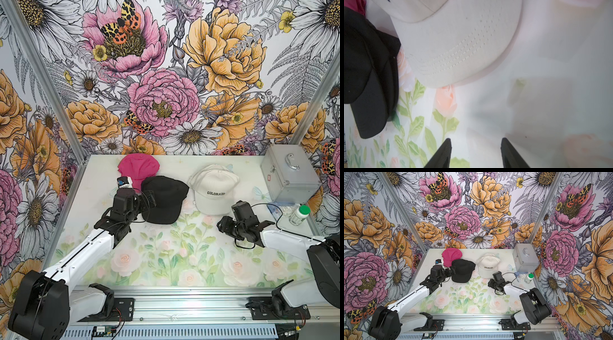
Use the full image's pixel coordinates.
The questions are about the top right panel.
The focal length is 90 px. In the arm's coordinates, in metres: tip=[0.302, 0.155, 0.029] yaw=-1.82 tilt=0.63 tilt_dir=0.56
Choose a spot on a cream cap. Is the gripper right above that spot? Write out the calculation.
Cream cap: pixel (457, 43)
Where the gripper would land: (484, 131)
Offset right in the picture ≈ -0.028 m
Offset up in the picture ≈ 0.097 m
Picture right, in the arm's axes = (cos(yaw), sin(yaw)) = (cos(-1.82), sin(-1.82)) = (-0.247, -0.969)
Picture up, in the arm's axes = (-sin(yaw), cos(yaw)) = (0.969, -0.247)
Move = offset right × picture right + offset up × picture up = -0.028 × (-0.247, -0.969) + 0.097 × (0.969, -0.247) = (0.101, 0.003) m
Goal = tip + move = (0.302, 0.155) + (0.101, 0.003) = (0.403, 0.158) m
Distance to move = √(0.101² + 0.003²) = 0.101 m
Lined up (within 0.02 m)? 0.101 ≥ 0.02, so no
